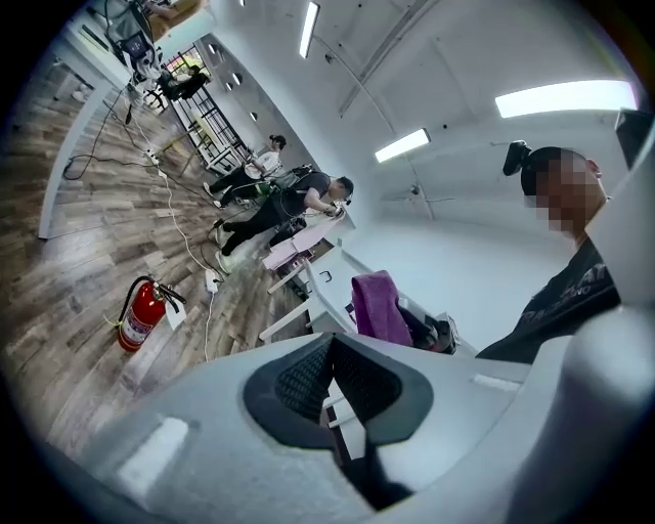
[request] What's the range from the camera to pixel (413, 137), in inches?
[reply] 59.5 in
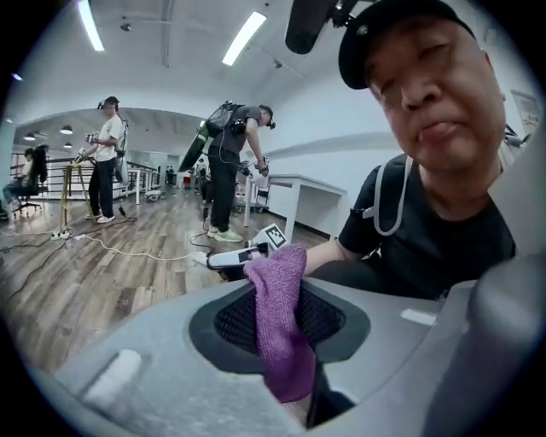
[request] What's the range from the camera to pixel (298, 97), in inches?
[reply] 79.2 in
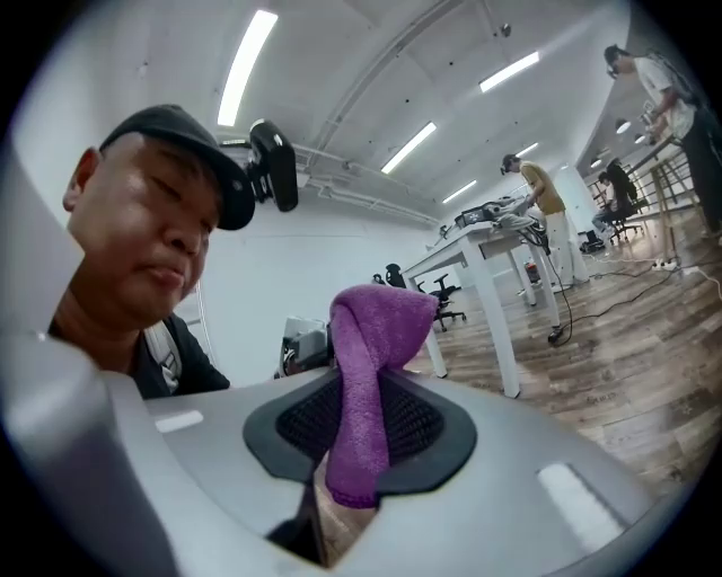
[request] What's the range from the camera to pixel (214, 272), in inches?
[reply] 68.6 in
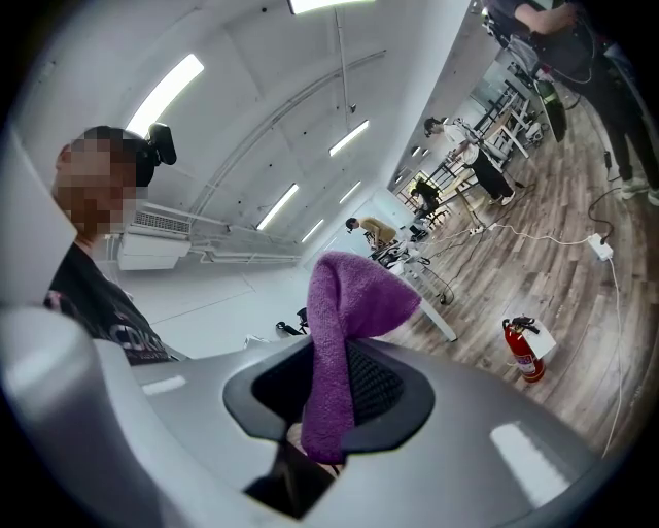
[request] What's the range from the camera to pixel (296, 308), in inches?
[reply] 148.7 in
